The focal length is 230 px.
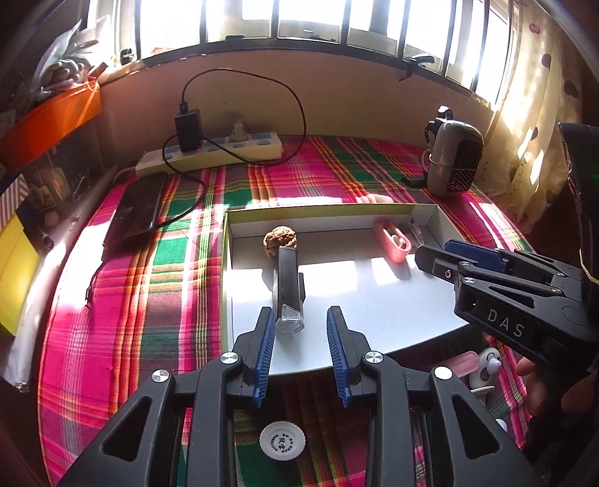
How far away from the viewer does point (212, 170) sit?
338 mm

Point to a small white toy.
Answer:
[487, 369]

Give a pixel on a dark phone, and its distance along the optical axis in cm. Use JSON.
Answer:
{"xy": [137, 210], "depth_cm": 24.2}

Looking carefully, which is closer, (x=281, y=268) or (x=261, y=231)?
(x=281, y=268)

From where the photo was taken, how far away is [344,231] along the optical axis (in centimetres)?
24.7

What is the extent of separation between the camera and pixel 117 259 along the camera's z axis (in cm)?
19.8

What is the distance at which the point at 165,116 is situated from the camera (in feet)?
1.197

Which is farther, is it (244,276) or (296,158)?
(296,158)

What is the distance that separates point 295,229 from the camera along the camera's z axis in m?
0.234

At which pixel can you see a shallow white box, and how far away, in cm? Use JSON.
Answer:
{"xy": [367, 315], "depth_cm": 17.9}

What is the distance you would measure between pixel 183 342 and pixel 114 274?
4.71 inches

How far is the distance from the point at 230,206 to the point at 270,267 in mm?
109

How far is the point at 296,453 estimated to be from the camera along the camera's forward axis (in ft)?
0.299

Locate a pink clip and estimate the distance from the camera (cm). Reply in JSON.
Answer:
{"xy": [392, 240], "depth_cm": 21.9}

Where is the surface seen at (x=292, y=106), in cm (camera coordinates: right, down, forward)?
(-1.5, -28.6, 42.2)

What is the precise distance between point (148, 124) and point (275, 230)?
0.415m

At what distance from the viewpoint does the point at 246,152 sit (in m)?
0.347

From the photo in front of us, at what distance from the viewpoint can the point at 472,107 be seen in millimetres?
442

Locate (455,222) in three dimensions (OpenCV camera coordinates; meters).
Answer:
(0.234, -0.034, 0.290)

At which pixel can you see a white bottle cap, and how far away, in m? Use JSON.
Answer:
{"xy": [282, 439], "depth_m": 0.097}

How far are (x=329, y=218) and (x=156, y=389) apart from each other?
0.208 metres

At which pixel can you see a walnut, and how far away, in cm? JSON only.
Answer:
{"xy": [280, 241], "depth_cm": 19.5}

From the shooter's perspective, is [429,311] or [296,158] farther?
[296,158]
